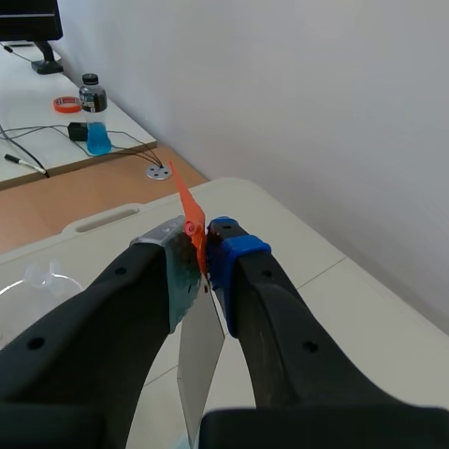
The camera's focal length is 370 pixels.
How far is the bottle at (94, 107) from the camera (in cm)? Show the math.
True span ≈ 22.3 cm
Edge pixels: (89, 73), (101, 154)
Span in pixels = √((101 − 89)² + (154 − 73)²) = 82 px
Depth = focal length × true span / span in pixels = 370 × 22.3 / 82 = 100.6 cm
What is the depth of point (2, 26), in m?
1.138
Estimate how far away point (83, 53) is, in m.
1.385
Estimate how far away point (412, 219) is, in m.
0.619
